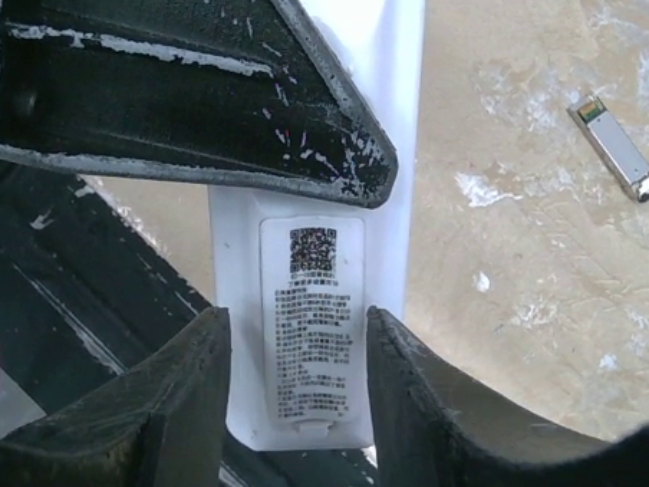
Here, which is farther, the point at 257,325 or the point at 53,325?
the point at 53,325

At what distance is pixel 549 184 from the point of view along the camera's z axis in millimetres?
320

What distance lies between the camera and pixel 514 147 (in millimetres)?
319

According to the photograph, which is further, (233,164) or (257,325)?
(257,325)

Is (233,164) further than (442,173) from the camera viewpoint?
No

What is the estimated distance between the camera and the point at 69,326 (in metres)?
0.34

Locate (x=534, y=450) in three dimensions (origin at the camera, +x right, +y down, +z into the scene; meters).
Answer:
(0.022, 0.021, 0.066)

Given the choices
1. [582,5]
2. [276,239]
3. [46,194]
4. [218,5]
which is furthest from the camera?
[46,194]

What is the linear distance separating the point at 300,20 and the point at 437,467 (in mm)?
80

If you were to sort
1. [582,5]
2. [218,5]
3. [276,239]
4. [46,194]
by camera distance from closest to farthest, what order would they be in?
[218,5] → [276,239] → [582,5] → [46,194]

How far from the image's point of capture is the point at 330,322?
0.15 m

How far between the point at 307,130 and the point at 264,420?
0.269ft

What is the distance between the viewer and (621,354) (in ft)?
1.07

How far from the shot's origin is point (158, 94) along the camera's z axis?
0.385 ft

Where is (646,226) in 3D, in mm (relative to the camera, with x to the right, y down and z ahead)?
(164, -9, 320)

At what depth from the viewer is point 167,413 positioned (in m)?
0.08

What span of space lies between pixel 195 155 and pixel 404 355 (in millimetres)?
55

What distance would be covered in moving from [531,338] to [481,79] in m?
0.14

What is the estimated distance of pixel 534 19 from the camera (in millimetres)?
313

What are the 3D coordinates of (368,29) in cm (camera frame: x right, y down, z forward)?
(0.9, -4.3, 12.5)

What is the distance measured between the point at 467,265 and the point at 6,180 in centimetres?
25.1

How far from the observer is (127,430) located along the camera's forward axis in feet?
0.24

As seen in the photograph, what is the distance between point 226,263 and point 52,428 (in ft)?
0.25
